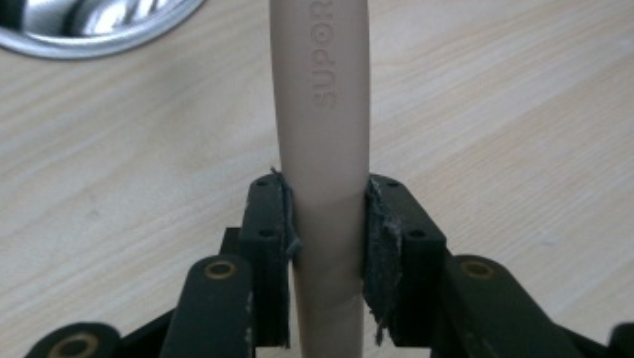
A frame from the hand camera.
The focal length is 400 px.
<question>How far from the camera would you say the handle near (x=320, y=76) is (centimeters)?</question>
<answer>The handle near (x=320, y=76) appears at a camera distance of 8.3 cm.</answer>
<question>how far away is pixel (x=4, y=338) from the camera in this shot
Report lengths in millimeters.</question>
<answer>The camera sees pixel (x=4, y=338) at a depth of 145 mm.</answer>
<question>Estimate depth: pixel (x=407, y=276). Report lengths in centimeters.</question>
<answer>Pixel (x=407, y=276) sits 7.6 cm from the camera.</answer>
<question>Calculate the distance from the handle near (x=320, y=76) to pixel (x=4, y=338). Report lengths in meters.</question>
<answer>The distance separating the handle near (x=320, y=76) and pixel (x=4, y=338) is roughly 0.158 m.</answer>
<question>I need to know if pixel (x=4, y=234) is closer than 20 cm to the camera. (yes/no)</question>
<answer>yes</answer>
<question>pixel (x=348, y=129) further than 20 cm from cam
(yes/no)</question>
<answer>no</answer>
